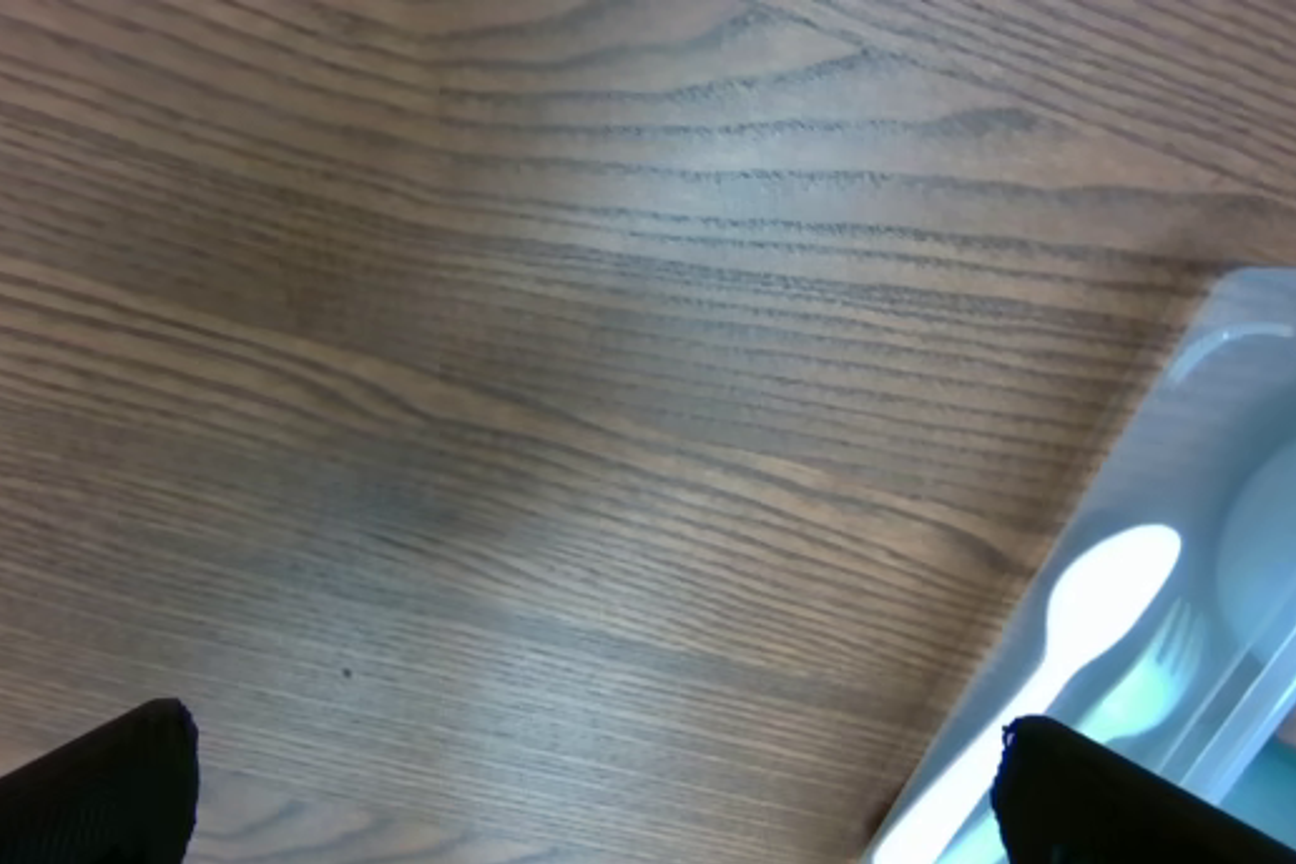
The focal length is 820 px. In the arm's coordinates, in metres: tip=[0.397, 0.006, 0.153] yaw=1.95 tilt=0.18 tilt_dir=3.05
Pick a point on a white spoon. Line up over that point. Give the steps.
White spoon: at (1053, 666)
Where the gripper would land: (557, 413)
Offset right in the image ≈ 0.174 m
Offset up in the image ≈ -0.093 m
Image right, in the arm's axes = (cos(yaw), sin(yaw)) = (cos(1.95), sin(1.95)) = (-0.370, 0.929)
Image up, in the arm's axes = (-sin(yaw), cos(yaw)) = (-0.929, -0.370)
Move = offset right × image right + offset up × image up = 0.174 × (-0.370, 0.929) + (-0.093) × (-0.929, -0.370) = (0.022, 0.196) m
Target = tip + move = (0.397, 0.006) + (0.022, 0.196) = (0.419, 0.202) m
Distance to move = √(0.022² + 0.196²) = 0.197 m
Lined up before moving (within 0.02 m)? 0.197 ≥ 0.02, so no
